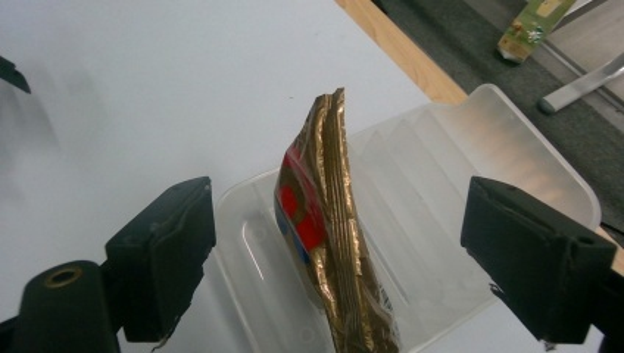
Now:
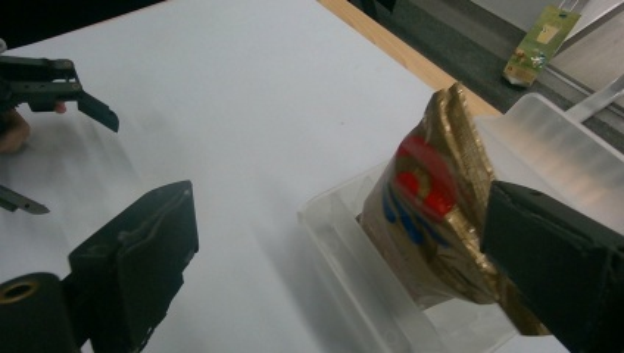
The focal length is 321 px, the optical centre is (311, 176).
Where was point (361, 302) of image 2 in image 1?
[282, 296]
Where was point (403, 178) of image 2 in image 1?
[286, 193]
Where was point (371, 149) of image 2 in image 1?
hidden
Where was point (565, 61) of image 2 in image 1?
[563, 37]
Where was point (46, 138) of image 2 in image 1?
out of view
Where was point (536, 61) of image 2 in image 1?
[532, 35]
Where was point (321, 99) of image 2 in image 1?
[272, 68]
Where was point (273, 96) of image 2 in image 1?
[219, 61]
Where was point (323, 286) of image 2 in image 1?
[244, 276]
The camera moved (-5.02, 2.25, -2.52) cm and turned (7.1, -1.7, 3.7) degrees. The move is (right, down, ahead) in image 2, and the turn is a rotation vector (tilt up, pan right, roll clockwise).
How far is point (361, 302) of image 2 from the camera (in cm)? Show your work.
Same point in image 1: (282, 296)
Lens distortion: small
With the camera's turn undone = (282, 296) rotated by (-7.1, 1.7, -3.7) degrees = (300, 345)
Disparity in x = 300 - 361 = -61 px
Pixels from centre = 300 - 311 = -11 px
Depth = (focal length × move right - pixels from centre × move ahead) / disparity = (321 × (-5.02) - (-11) × (-2.52)) / (-61) = (-1611.42 - 27.72) / (-61) = -1639.14 / (-61) = 26.9 cm
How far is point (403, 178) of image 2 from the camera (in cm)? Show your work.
Same point in image 1: (286, 193)
Lens distortion: small
With the camera's turn undone = (286, 193) rotated by (-7.1, 1.7, -3.7) degrees = (298, 235)
Disparity in x = 298 - 403 = -105 px
Pixels from centre = 298 - 311 = -13 px
Depth = (focal length × move right - pixels from centre × move ahead) / disparity = (321 × (-5.02) - (-13) × (-2.52)) / (-105) = (-1611.42 - 32.76) / (-105) = -1644.18 / (-105) = 15.7 cm
